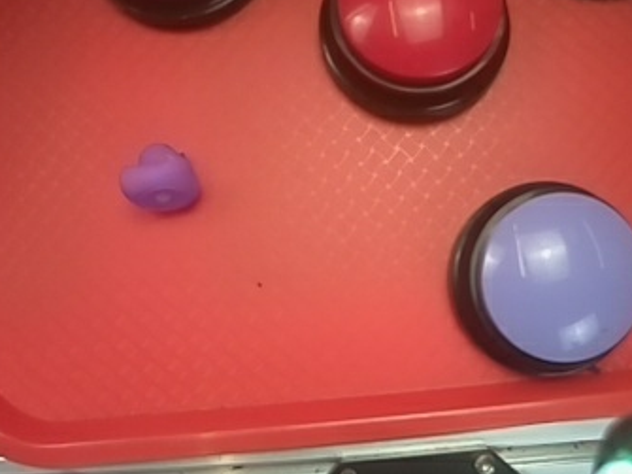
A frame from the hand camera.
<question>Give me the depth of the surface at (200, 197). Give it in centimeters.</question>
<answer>About 29.4 centimeters.</answer>
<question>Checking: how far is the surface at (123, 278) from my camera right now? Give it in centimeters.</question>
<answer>About 29.1 centimeters.</answer>
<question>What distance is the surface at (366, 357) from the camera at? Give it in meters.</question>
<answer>About 0.279 meters.</answer>
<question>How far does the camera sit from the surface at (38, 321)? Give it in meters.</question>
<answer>About 0.291 meters.</answer>
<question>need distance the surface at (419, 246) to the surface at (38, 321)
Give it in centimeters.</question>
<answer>About 17.8 centimeters.</answer>
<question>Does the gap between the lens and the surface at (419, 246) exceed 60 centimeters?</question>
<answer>No.</answer>
